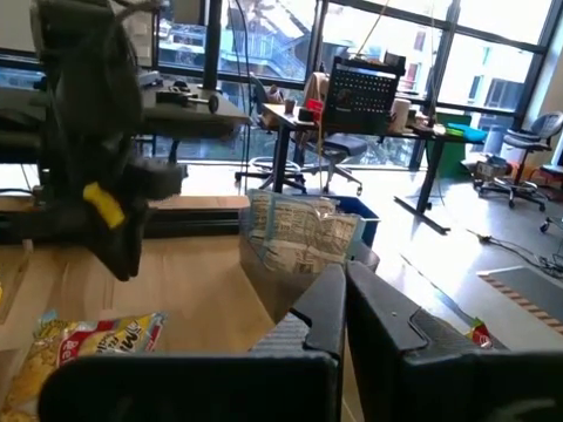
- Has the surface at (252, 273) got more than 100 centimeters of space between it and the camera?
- no
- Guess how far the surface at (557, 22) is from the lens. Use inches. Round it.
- It's roughly 171 inches from the lens.
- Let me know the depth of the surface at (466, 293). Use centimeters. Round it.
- Approximately 222 centimeters.
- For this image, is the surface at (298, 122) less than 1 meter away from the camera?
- no
